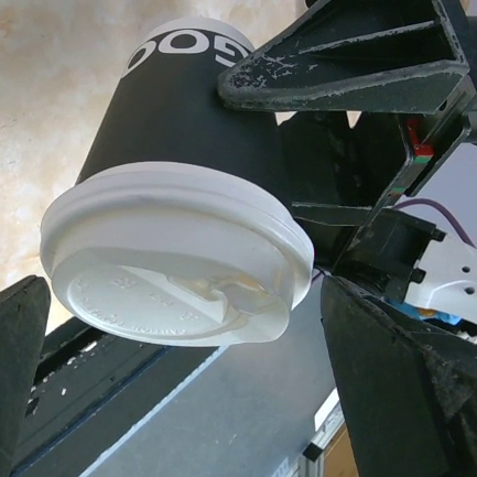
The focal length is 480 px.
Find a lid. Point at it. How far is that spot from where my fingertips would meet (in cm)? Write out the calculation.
Where the fingertips would meet: at (183, 288), depth ≈ 14.9 cm
Lid: at (180, 252), depth ≈ 13.4 cm
Ahead = object depth - fingertip depth = 13.4 - 14.9 = -1.5 cm
Right of the fingertips ≈ -0.1 cm
Down from the fingertips ≈ -1.2 cm
Straight-line distance = √(ahead² + right² + down²) = √((-1.5)² + (-0.1)² + (-1.2)²) = 1.9 cm
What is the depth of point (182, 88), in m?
0.17
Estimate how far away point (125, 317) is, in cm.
16.9
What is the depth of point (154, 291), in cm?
15.3
